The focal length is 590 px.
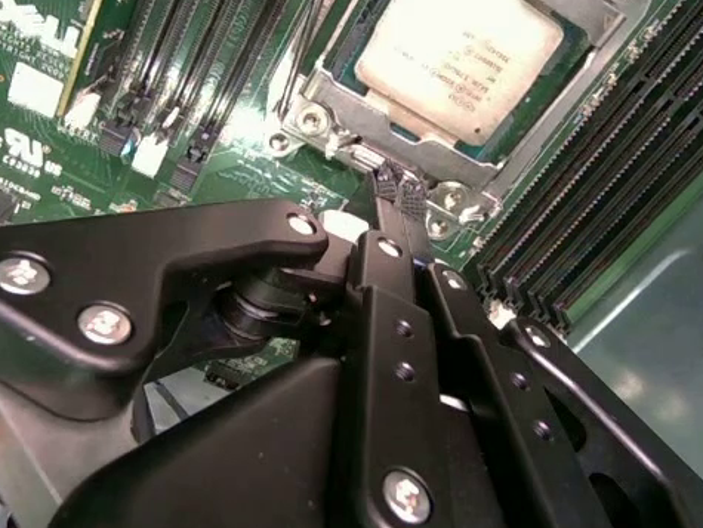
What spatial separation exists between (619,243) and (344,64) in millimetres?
102

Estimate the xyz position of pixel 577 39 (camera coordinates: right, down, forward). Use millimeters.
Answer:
(58, -58, 149)

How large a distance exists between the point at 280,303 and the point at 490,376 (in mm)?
41

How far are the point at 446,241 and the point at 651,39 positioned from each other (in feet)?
0.261

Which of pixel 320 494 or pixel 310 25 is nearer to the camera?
pixel 320 494

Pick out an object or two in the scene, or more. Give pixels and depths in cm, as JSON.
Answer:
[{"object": "cpu", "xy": [462, 46], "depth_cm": 14.5}]

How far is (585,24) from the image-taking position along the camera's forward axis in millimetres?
144

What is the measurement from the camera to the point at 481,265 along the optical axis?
0.614 feet

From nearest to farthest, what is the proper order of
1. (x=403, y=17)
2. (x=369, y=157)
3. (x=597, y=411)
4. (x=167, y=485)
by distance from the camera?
1. (x=167, y=485)
2. (x=597, y=411)
3. (x=403, y=17)
4. (x=369, y=157)

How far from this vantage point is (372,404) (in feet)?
0.251

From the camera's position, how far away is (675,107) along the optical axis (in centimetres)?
15.9

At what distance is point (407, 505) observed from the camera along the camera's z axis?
0.213 feet

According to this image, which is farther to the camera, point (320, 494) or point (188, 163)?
point (188, 163)

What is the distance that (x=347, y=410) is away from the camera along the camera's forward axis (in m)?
0.079

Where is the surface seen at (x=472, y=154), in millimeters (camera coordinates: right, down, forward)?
(34, -31, 165)

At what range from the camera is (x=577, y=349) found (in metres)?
0.202

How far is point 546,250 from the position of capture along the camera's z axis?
185mm

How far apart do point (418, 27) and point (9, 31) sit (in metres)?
0.109
